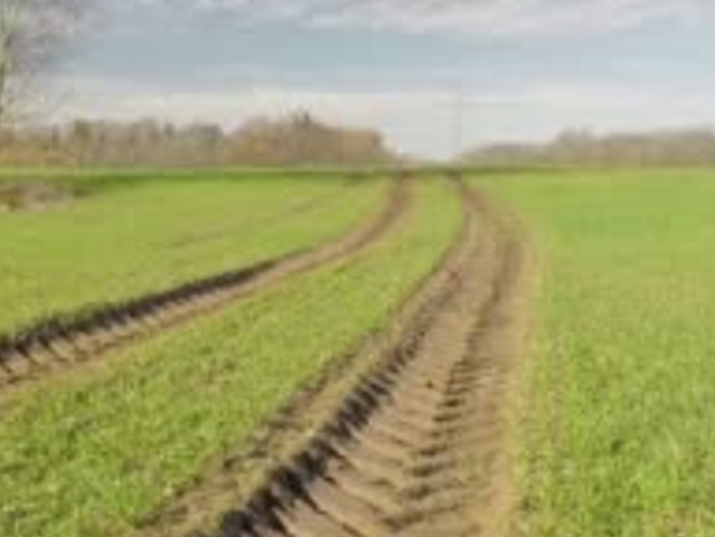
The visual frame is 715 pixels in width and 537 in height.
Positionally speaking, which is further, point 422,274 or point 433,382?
point 422,274

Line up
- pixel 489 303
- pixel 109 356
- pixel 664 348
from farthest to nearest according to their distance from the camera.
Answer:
pixel 489 303, pixel 664 348, pixel 109 356

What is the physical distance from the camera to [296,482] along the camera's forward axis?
25.7 ft

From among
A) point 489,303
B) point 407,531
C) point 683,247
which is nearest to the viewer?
point 407,531

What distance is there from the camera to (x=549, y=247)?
31884 millimetres

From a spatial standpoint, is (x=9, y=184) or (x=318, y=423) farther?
(x=9, y=184)

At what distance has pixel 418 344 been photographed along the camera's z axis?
14352 millimetres

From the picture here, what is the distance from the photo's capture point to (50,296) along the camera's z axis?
14.7m

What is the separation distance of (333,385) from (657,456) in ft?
9.75

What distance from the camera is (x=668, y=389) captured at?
1250 centimetres

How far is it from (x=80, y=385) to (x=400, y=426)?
120 inches

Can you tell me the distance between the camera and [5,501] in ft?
21.9

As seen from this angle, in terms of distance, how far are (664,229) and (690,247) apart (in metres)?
7.89

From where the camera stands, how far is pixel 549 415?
35.5 feet

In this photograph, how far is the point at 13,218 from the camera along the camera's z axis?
3259cm

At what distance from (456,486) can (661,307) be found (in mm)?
12124

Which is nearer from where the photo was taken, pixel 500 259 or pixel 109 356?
pixel 109 356

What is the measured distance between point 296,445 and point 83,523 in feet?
8.08

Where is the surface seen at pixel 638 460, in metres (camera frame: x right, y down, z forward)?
(2.12, 1.48, 9.43)

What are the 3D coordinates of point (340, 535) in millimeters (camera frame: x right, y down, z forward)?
(-172, 1691, 7134)

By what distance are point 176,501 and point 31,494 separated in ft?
3.17

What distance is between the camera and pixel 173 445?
27.1 feet

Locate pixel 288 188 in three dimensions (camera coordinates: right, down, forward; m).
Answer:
(-3.97, -4.42, 58.04)
